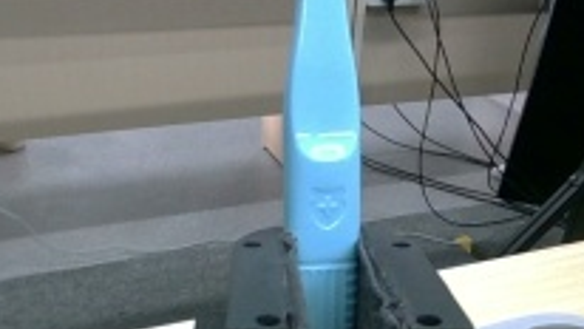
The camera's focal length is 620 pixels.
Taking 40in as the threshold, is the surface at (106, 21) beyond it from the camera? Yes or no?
yes
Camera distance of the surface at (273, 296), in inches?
about 3.2in
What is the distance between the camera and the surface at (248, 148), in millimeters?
about 2275mm
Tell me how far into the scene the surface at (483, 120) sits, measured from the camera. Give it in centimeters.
about 198.7cm
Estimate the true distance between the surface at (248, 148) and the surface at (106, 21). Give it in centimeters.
about 95.0cm
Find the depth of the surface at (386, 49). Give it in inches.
about 64.2in
